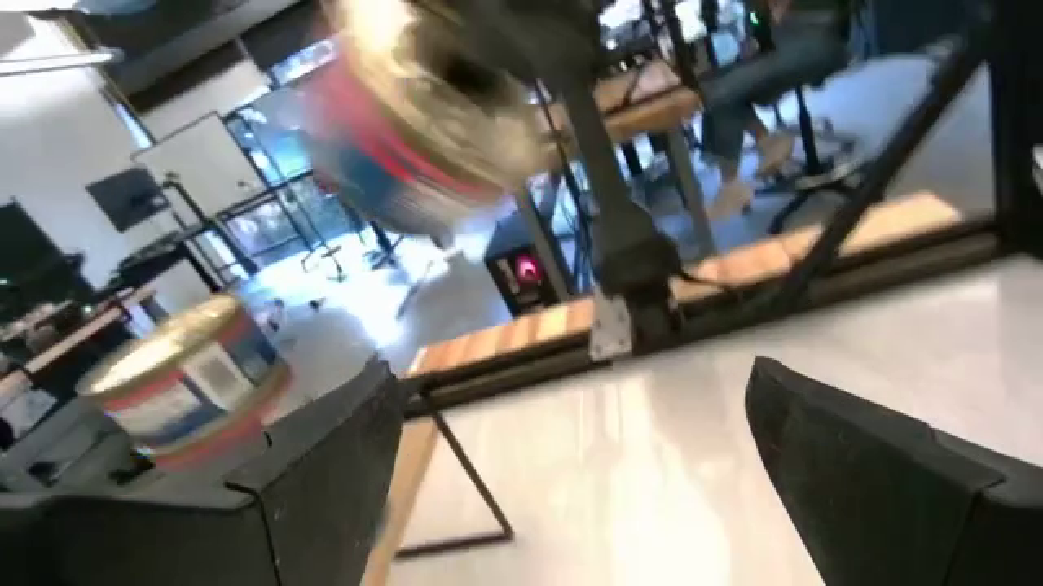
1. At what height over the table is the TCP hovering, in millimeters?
312 mm
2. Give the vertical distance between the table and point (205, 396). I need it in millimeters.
289 mm
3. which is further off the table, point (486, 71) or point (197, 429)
point (486, 71)
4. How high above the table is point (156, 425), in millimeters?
290 mm
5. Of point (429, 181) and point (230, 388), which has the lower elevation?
point (230, 388)
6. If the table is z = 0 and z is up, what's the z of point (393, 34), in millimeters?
390 mm
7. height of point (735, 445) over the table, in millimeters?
0 mm
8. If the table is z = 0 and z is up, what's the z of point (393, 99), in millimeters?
374 mm
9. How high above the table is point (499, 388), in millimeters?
0 mm
